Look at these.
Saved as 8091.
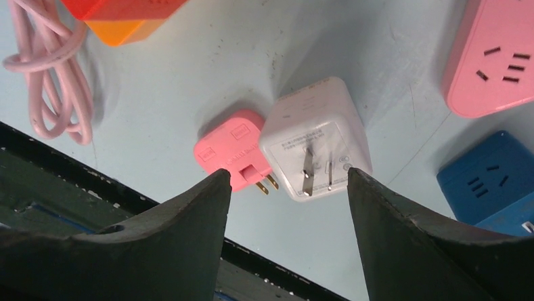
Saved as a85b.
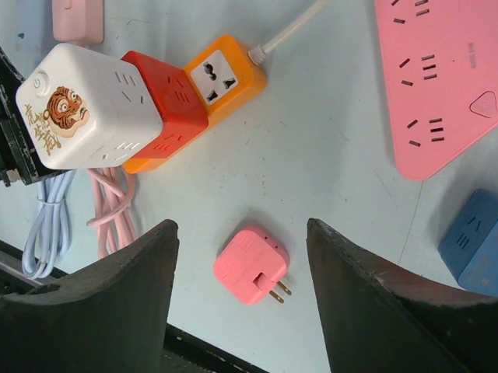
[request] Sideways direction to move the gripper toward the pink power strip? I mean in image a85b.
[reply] right
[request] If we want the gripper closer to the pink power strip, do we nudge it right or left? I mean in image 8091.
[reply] right
